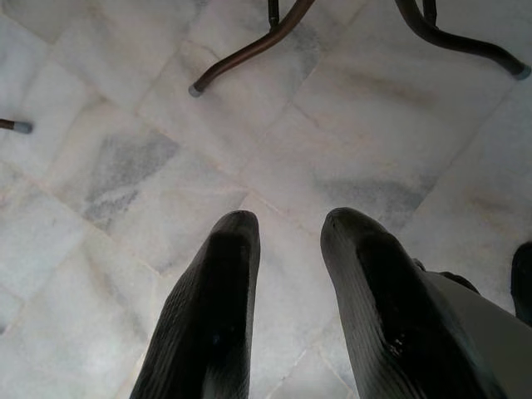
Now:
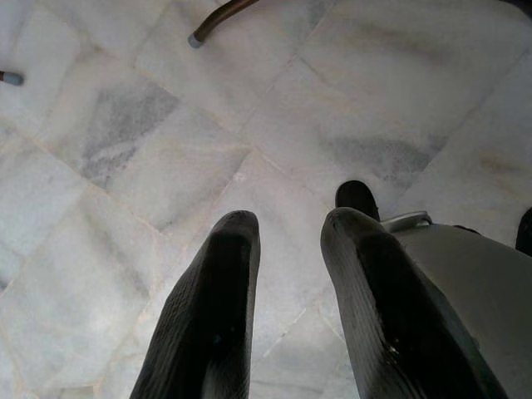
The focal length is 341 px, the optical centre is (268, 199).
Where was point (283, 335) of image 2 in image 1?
[283, 378]
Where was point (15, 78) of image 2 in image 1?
[24, 127]
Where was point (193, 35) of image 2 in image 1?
[193, 85]
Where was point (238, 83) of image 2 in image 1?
[235, 129]
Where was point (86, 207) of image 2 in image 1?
[88, 249]
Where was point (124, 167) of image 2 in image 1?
[126, 210]
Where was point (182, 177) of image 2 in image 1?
[182, 219]
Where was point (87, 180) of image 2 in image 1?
[90, 223]
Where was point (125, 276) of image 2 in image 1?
[124, 319]
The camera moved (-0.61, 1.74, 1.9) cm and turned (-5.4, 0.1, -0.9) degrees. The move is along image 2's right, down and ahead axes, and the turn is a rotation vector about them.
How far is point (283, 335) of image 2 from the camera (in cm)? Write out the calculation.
Match in image 1: (283, 378)
Lens distortion: small
Corrected for the turn = (283, 378) rotated by (5.4, -0.1, 0.9) degrees = (279, 339)
Shift in x = 279 - 283 = -4 px, too small to triangulate
Depth ≈ 66.7 cm
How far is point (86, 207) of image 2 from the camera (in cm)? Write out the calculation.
Match in image 1: (88, 249)
Lens distortion: small
Corrected for the turn = (88, 249) rotated by (5.4, -0.1, 0.9) degrees = (88, 214)
Shift in y = 214 - 207 = 7 px, too small to triangulate
Depth ≈ 73.8 cm
